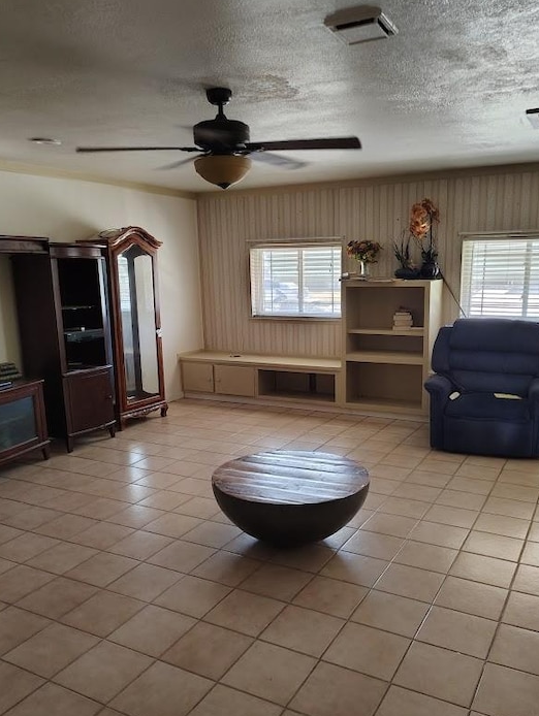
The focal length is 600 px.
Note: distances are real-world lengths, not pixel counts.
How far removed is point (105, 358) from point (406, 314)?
299 cm

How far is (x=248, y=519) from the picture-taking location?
122 inches

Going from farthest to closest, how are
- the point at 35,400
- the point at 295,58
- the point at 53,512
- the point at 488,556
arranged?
1. the point at 35,400
2. the point at 53,512
3. the point at 488,556
4. the point at 295,58

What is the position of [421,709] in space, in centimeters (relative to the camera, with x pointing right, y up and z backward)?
(55, -127, -210)

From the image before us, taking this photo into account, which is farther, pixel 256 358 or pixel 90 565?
pixel 256 358

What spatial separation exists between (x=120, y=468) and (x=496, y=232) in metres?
4.12

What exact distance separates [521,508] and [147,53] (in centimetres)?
335

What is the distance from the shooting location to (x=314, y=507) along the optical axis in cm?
299

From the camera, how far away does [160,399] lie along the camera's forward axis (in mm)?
6402

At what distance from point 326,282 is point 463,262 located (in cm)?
153

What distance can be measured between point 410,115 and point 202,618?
10.2 feet

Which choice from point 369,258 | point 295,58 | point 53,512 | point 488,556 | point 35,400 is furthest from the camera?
point 369,258

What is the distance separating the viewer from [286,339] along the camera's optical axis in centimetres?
710

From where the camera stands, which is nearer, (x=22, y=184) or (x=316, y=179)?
(x=22, y=184)

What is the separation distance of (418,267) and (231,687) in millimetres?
4762

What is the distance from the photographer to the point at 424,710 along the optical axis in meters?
2.09

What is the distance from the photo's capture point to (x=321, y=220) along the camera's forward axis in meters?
6.71

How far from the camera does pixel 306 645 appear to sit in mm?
2476

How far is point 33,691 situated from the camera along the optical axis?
7.40 ft

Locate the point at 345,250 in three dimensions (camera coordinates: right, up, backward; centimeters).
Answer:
(84, 119, -663)

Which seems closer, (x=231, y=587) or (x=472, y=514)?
(x=231, y=587)

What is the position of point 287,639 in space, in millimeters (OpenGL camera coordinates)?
(78, -1215, -2520)

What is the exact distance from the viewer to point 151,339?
20.7 ft
